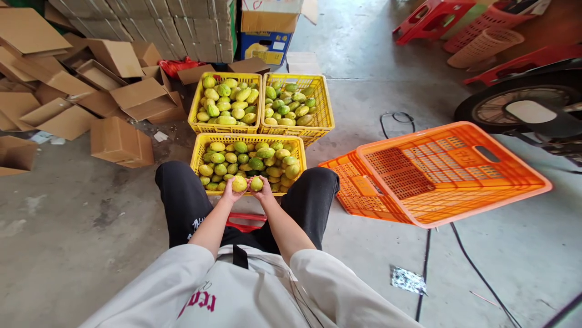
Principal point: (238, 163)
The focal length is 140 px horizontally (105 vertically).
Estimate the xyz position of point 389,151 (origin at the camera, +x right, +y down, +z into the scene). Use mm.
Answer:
(964, -105, 899)

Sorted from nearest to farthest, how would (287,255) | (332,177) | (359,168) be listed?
(287,255) → (332,177) → (359,168)

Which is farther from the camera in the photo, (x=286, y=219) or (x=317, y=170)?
(x=317, y=170)

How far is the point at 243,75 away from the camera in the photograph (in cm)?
80.3

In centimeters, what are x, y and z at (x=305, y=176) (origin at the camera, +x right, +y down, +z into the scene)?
(21.3, 5.2, 44.6)

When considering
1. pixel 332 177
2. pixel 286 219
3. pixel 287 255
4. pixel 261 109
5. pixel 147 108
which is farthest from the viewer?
pixel 147 108

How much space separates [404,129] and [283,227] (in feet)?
4.348

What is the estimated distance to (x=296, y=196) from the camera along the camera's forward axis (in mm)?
419

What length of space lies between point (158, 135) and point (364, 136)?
4.535 feet

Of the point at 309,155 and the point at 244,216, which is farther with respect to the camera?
the point at 309,155

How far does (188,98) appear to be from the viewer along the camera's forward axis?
1.028 m

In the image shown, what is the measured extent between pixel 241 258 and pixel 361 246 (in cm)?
80.5

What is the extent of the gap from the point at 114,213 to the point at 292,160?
1.063 m

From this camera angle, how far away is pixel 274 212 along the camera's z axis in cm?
38.8

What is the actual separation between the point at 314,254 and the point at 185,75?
133.0 centimetres

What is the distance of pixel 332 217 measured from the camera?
757mm

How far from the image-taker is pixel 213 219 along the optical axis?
38.2 centimetres

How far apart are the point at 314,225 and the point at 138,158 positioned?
35.23 inches

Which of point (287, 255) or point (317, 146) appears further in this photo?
point (317, 146)

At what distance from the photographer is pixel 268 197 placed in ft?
1.576

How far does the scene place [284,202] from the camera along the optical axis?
17.46 inches

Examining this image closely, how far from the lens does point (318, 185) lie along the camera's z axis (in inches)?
15.67

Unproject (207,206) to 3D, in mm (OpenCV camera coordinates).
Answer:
(-91, 169, 427)
